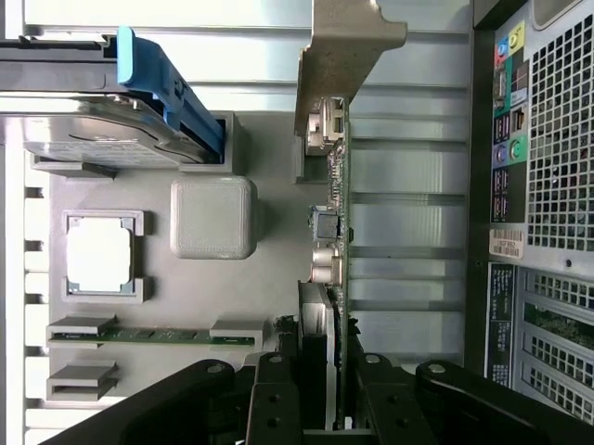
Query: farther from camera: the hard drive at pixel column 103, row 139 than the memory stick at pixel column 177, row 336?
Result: No.
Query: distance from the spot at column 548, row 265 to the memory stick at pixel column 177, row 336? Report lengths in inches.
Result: 9.1
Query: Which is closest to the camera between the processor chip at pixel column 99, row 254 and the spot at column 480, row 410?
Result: spot at column 480, row 410
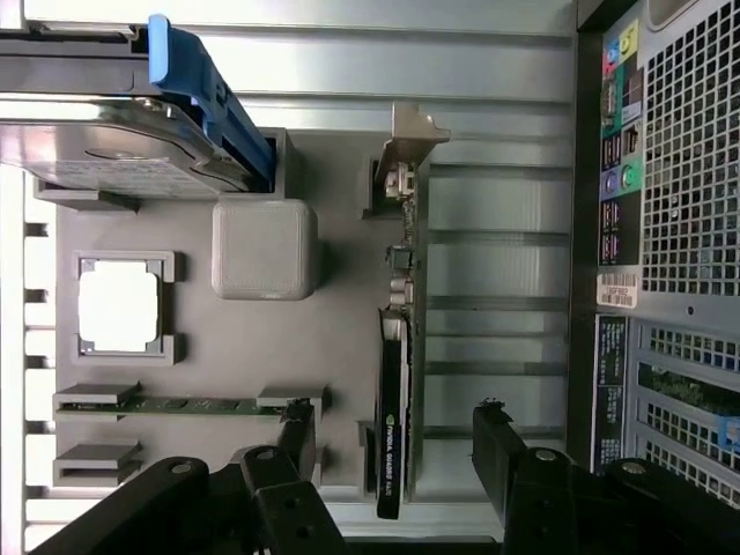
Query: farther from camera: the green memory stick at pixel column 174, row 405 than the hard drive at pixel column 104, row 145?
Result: Yes.
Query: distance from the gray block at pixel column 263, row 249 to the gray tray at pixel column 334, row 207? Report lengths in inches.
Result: 5.7
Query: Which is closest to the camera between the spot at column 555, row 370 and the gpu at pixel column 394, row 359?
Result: gpu at pixel column 394, row 359
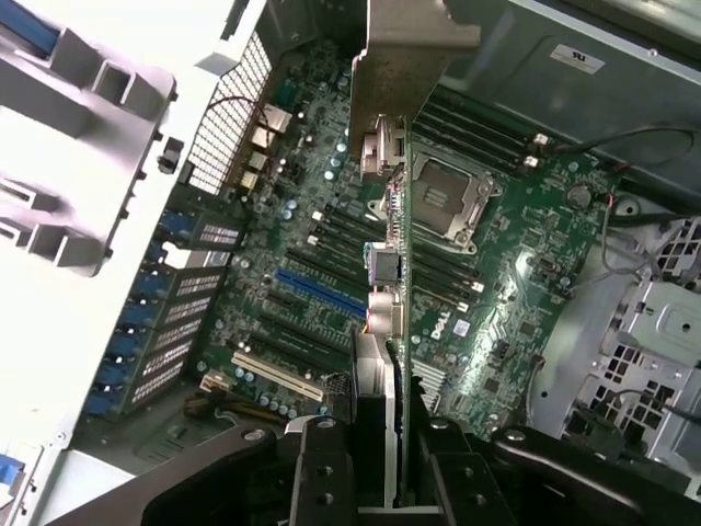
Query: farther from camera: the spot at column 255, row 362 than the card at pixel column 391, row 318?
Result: Yes.
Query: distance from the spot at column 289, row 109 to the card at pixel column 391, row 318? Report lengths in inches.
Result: 11.4
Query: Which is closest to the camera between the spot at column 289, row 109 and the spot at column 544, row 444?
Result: spot at column 544, row 444
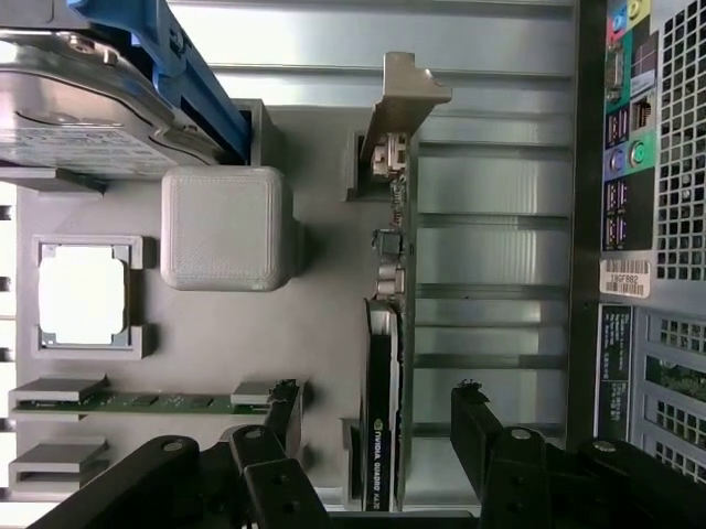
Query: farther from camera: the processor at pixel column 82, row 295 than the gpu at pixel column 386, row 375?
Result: Yes.
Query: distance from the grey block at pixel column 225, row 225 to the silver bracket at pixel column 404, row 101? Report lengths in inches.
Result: 2.4
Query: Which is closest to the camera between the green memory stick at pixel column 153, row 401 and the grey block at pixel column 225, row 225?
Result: grey block
